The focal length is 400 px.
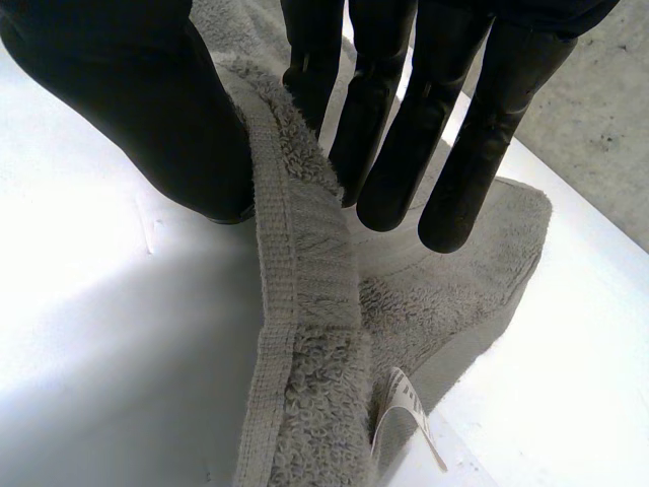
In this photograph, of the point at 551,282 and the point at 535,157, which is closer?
the point at 551,282

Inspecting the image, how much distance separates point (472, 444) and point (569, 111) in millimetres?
566

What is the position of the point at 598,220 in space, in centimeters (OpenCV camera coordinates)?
(38.0, -2.7, 54.1)

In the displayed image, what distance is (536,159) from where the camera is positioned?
23.66 inches

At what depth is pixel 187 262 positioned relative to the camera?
175 millimetres

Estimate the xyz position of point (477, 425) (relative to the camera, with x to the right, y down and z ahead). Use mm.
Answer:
(74, 88, 189)

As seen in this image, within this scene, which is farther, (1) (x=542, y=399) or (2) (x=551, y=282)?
(2) (x=551, y=282)

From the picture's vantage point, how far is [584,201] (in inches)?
22.67

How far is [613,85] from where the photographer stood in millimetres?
537

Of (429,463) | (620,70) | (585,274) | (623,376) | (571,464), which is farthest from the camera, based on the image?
(620,70)

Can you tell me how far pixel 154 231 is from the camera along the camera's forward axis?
0.178 metres

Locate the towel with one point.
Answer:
(304, 334)

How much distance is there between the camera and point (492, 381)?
0.699ft

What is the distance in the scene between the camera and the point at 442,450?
6.80 inches

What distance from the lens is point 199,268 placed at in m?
0.176

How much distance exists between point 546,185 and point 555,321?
0.984 feet

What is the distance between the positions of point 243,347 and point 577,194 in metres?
0.597

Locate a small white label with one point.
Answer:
[404, 404]

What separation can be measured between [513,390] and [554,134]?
0.511m
